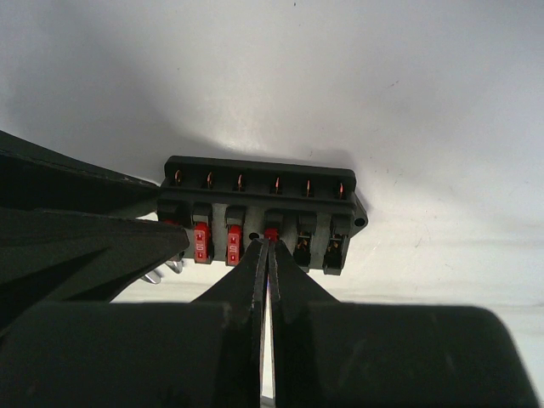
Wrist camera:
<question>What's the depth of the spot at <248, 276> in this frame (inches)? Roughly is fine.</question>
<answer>I'd estimate 4 inches.</answer>
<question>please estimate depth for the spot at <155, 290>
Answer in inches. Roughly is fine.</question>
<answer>Estimated at 9 inches.</answer>
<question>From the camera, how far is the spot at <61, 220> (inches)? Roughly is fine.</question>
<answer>That's 4 inches.</answer>
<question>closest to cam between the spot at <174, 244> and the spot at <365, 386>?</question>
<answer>The spot at <365, 386> is closest.</answer>
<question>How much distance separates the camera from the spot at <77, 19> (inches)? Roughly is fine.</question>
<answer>It's roughly 5 inches from the lens.</answer>
